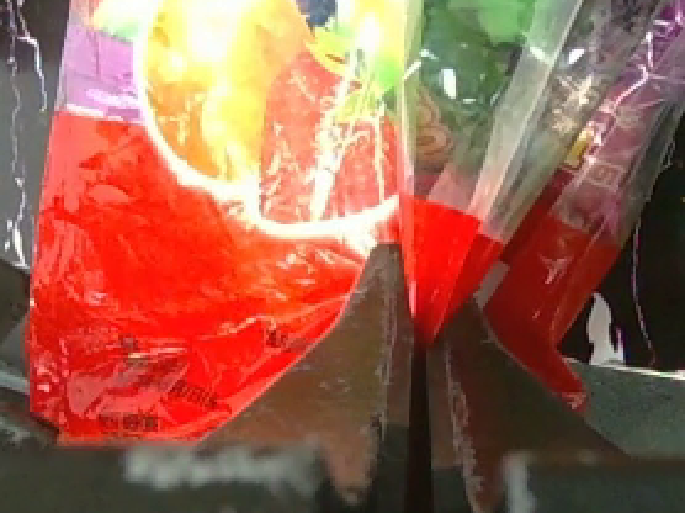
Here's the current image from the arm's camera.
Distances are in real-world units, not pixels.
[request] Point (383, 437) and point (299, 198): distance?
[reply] 7.4 cm.
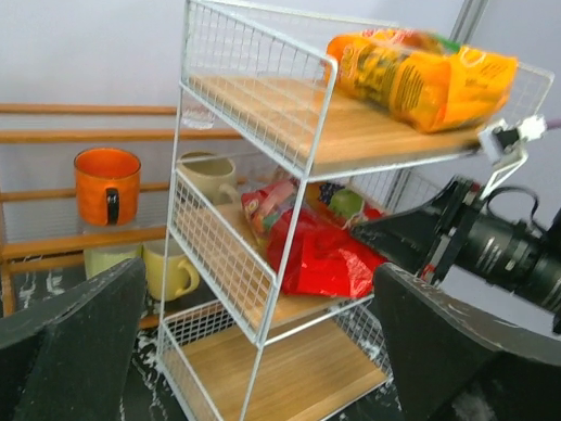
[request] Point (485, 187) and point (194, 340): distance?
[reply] 46.3 cm.
